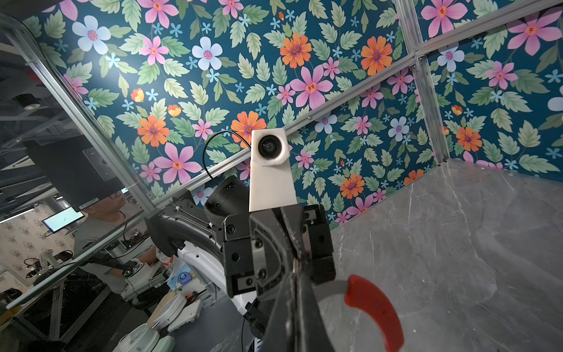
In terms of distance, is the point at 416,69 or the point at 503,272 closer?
the point at 503,272

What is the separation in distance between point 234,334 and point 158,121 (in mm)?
632

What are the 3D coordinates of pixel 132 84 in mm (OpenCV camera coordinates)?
(-479, -235, 582)

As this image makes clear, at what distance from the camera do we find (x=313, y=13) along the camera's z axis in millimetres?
627

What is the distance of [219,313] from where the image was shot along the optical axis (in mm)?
648

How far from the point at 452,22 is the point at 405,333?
74.3 cm

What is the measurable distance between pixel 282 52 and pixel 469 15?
0.506 meters

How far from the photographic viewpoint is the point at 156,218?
381 millimetres

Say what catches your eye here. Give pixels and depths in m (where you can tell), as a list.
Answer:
- keyring (330,287)
- table (456,243): 0.478 m
- red sleeve (374,308)

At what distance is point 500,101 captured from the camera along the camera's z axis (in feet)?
1.779

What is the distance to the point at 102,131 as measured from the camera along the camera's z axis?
587 millimetres

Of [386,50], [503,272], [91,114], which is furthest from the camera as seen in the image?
[386,50]

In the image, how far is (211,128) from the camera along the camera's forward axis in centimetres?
64.8

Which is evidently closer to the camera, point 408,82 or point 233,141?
point 233,141

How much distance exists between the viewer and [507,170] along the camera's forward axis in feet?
1.942

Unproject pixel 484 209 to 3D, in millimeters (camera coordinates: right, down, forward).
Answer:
(493, 98, 516)

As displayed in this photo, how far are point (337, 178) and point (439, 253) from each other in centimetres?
38.0

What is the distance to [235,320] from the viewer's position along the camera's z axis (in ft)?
1.934
